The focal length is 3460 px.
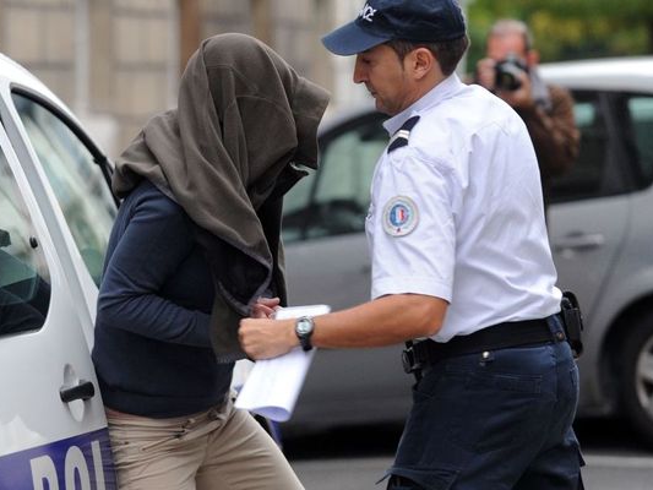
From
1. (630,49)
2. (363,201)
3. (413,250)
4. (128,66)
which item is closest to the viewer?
(413,250)

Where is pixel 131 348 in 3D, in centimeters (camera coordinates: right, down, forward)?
(-43, 23, 770)

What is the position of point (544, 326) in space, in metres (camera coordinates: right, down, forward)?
(0.47, 0.17, 7.38)

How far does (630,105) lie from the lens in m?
16.6

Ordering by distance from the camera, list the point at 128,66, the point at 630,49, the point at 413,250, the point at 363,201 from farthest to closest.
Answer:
the point at 630,49 > the point at 128,66 > the point at 363,201 > the point at 413,250

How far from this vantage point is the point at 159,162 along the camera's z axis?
748cm

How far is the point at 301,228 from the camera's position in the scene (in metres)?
16.5

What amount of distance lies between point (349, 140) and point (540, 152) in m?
1.61

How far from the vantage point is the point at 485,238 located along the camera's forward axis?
7.16 m

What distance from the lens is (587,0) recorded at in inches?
2294

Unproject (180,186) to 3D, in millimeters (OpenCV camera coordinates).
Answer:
(-311, -124, 7374)

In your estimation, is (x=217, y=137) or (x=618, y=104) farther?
(x=618, y=104)

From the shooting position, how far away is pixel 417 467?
7340 mm

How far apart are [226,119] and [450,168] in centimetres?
74

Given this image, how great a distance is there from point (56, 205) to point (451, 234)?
55.1 inches

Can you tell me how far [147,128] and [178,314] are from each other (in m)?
0.44

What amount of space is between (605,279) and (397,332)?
9.39m

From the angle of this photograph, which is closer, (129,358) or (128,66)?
(129,358)

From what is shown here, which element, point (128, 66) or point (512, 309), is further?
point (128, 66)

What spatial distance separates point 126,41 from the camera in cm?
3322

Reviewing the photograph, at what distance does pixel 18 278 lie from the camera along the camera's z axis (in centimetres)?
735

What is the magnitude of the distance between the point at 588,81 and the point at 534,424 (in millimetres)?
9481

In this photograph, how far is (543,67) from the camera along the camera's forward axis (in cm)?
1752
